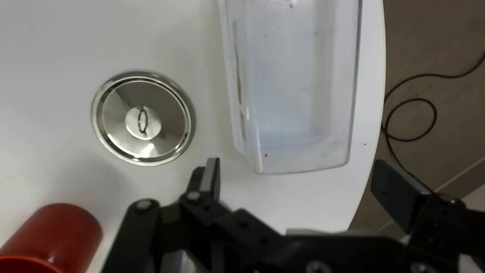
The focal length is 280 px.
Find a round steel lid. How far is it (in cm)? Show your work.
Pixel: (142, 112)
Opposite edges: (92, 118), (194, 118)
Size in the image = 194 − 92 = 102 px
Real size ≈ 9.9 cm
Depth = focal length × real size ÷ size in the image = 280 × 9.9 ÷ 102 = 27.2 cm
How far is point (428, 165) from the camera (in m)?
1.097
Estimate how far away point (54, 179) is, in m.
0.297
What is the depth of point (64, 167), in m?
0.292
